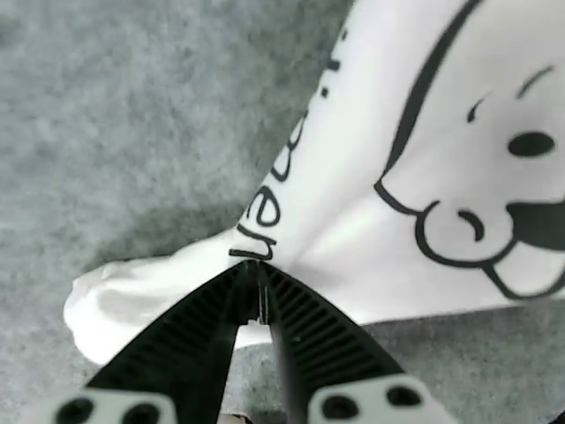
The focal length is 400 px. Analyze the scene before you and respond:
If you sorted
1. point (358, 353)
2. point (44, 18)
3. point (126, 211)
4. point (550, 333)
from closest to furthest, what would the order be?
point (358, 353), point (44, 18), point (126, 211), point (550, 333)

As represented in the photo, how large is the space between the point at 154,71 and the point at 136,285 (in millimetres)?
74

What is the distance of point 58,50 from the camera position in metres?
0.115

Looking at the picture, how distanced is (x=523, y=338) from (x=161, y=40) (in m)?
0.187

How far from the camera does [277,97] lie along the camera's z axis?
12.3cm

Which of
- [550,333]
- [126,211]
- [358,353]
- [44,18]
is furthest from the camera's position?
[550,333]

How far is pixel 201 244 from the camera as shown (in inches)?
5.69

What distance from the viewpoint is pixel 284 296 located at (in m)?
0.111

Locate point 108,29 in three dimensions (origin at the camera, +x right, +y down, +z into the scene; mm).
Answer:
(-46, -50, 114)

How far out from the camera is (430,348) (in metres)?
0.180

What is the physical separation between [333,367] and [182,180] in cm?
7.8

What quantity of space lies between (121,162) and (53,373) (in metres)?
0.120

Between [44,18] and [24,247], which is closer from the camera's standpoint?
[44,18]

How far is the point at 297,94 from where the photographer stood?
122 mm

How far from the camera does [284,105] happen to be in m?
0.124

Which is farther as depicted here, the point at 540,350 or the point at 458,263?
the point at 540,350

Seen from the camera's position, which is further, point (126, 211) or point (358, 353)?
point (126, 211)

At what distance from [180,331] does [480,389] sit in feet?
0.555

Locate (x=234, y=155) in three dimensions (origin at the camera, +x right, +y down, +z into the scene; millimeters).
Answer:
(-12, -17, 130)

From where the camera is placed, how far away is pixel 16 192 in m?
0.135

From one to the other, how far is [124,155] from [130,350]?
0.066 metres

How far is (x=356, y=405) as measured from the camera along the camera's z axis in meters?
0.073

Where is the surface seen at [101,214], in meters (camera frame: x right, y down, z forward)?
(-0.060, 0.003, 0.141)
